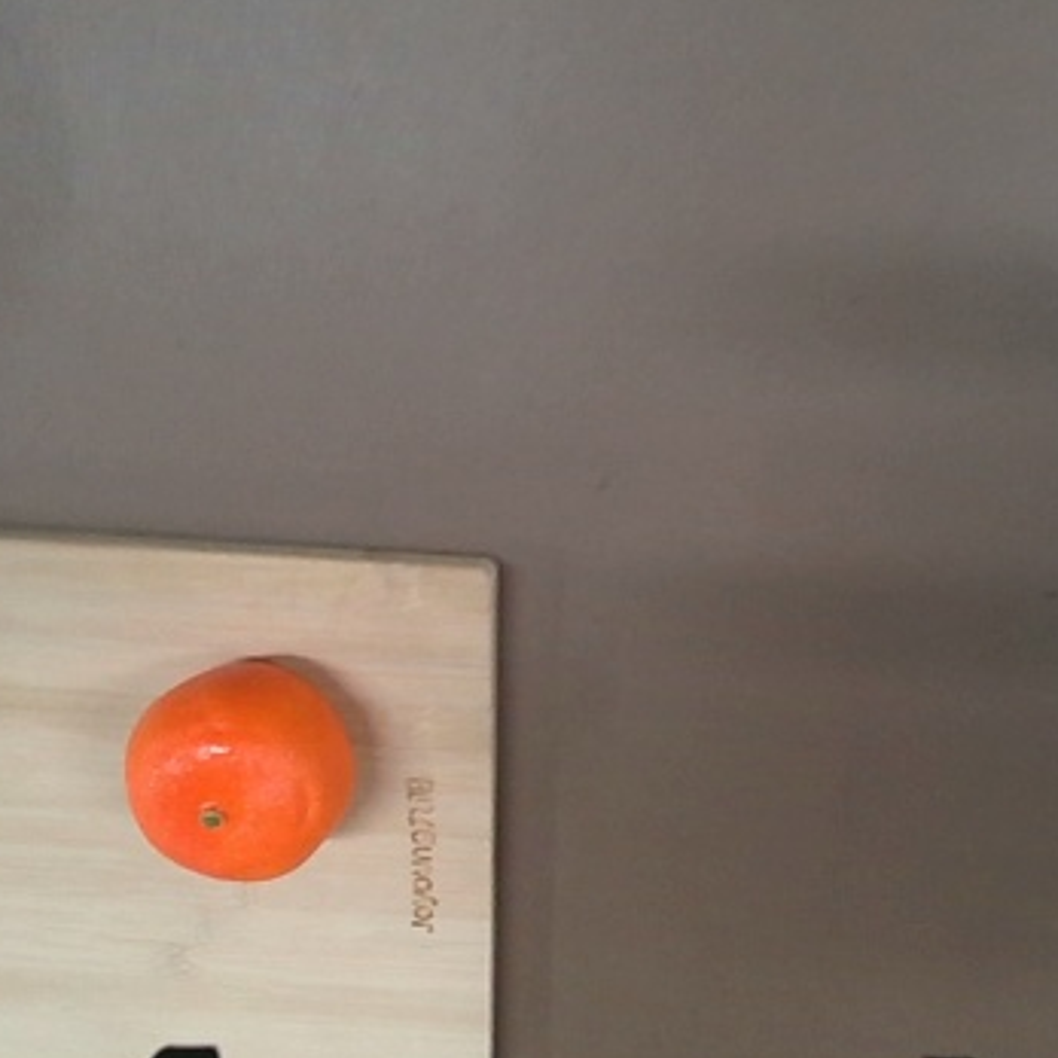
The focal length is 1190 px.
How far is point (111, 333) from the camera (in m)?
0.40
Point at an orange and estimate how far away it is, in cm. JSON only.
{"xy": [242, 766], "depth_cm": 38.6}
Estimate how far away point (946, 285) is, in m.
0.39
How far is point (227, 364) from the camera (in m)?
0.40
